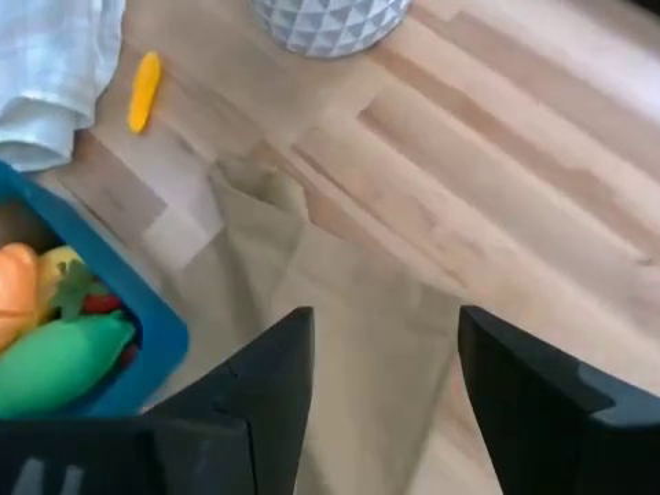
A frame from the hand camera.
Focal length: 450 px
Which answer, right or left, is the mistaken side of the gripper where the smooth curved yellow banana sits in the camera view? Right
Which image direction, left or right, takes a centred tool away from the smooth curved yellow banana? Right
